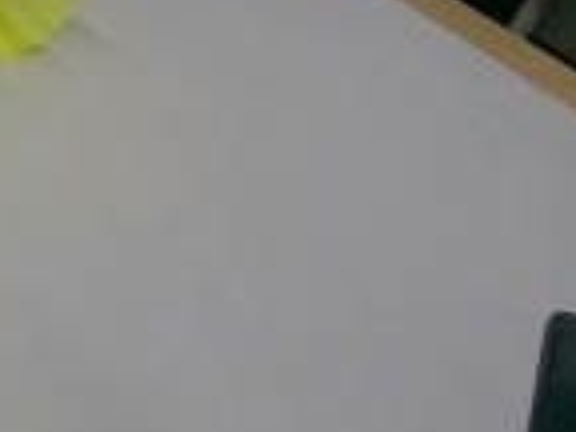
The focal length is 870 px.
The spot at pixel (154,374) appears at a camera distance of 213 millimeters.
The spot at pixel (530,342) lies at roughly 288 millimeters from the camera.
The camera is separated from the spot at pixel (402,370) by 253 millimeters.
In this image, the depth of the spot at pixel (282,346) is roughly 240 millimeters.
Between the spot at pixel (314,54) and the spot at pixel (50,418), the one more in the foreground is the spot at pixel (50,418).
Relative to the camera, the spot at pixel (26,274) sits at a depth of 219 millimeters.
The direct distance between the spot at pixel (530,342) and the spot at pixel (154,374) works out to 130 millimeters.
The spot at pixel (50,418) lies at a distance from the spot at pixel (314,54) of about 225 millimeters.
